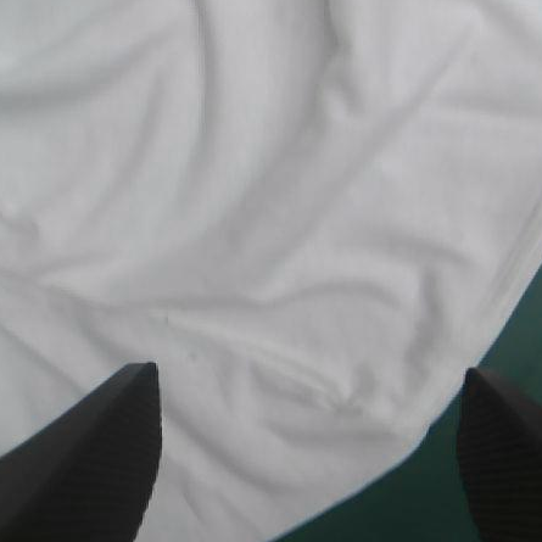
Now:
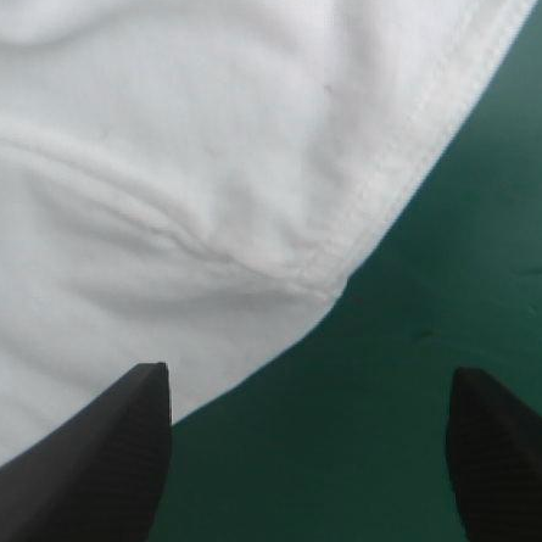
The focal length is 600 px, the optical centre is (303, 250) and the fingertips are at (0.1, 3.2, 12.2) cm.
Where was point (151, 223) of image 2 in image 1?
[315, 390]
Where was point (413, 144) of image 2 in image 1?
[464, 355]
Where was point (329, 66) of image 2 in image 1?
[416, 315]
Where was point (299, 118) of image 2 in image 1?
[400, 339]
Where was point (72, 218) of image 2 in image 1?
[271, 385]
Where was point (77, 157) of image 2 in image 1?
[279, 355]
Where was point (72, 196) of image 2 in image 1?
[273, 374]
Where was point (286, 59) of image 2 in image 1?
[394, 311]
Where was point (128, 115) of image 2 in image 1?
[309, 335]
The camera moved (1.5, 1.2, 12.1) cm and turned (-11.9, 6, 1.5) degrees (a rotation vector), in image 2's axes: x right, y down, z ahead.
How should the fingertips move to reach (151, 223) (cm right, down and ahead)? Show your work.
Same point in image 1: (315, 390)
Lens distortion: small
Corrected for the turn = (315, 390) rotated by (11.9, -6, -1.5) degrees = (254, 264)
Disparity in x = 254 − 151 = 103 px
Pixels from centre = 254 − 303 = -49 px
Depth = (focal length × move right − pixels from centre × move ahead) ÷ disparity = (600 × 1.5 − (-49) × 12.1) ÷ 103 = (900 − (-592.9)) ÷ 103 = 1492.9 ÷ 103 = 14.5 cm
Right of the camera = (x − centre x) × depth ÷ focal length = (151 − 303) × 14.5 ÷ 600 = -3.7 cm
Down from the camera = (y − centre y) × depth ÷ focal length = (223 − 250) × 14.5 ÷ 600 = -0.7 cm
Offset = (right, down, depth) − fingertips = (-3.7, -0.7, 14.5) − (0.1, 3.2, 12.2) = (-3.8, -3.9, 2.3) cm
If I closed now, would that point be between the fingertips? no
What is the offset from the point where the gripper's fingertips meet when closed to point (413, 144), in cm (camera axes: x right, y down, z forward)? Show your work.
Same point in image 1: (464, 355)
Lens distortion: small
Corrected for the turn = (464, 355) rotated by (11.9, -6, -1.5) degrees = (397, 225)
Disparity in y = 225 − 144 = 81 px
Pixels from centre = 225 − 250 = -25 px
Depth = (focal length × move down − pixels from centre × move ahead) ÷ disparity = (600 × 1.2 − (-25) × 12.1) ÷ 81 = (720 − (-302.5)) ÷ 81 = 1022.5 ÷ 81 = 12.6 cm
Right of the camera = (x − centre x) × depth ÷ focal length = (413 − 303) × 12.6 ÷ 600 = 2.3 cm
Down from the camera = (y − centre y) × depth ÷ focal length = (144 − 250) × 12.6 ÷ 600 = -2.2 cm
Offset = (right, down, depth) − fingertips = (2.3, -2.2, 12.6) − (0.1, 3.2, 12.2) = (2.2, -5.4, 0.4) cm
If I closed now, would that point be between the fingertips? no
